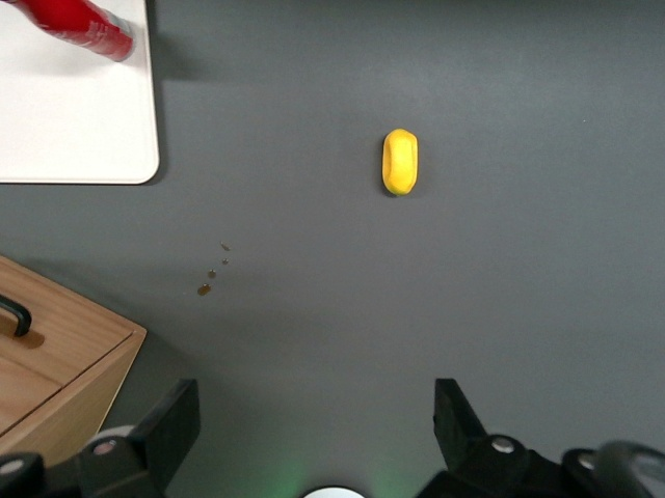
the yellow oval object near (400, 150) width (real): 4.3cm
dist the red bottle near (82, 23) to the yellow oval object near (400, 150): 36.7cm
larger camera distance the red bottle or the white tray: the white tray
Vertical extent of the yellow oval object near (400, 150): 4.7cm
